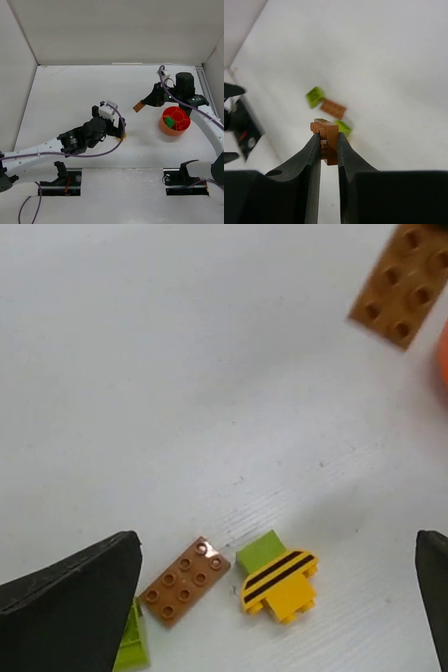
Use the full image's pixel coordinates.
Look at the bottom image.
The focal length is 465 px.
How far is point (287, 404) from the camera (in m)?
0.41
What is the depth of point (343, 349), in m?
0.44
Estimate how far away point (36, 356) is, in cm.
39.4
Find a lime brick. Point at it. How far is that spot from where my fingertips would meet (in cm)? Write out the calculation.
Where the fingertips would meet: pixel (274, 542), depth ~ 14.9 cm
Lime brick: pixel (262, 551), depth ~ 33.2 cm
Ahead = object depth - fingertip depth = 33.2 - 14.9 = 18.3 cm
Right of the fingertips ~ -1.6 cm
Down from the fingertips ~ 2.7 cm
Distance = sqrt(ahead**2 + right**2 + down**2) = sqrt(18.3**2 + (-1.6)**2 + 2.7**2) = 18.6 cm
